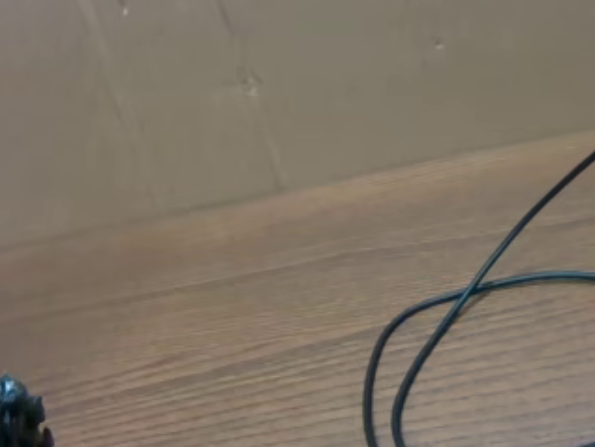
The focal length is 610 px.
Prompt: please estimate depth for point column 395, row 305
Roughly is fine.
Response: approx. 43 centimetres

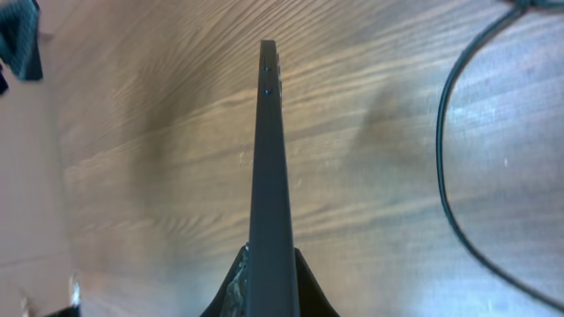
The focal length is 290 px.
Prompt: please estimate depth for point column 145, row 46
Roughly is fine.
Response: approx. 53 centimetres

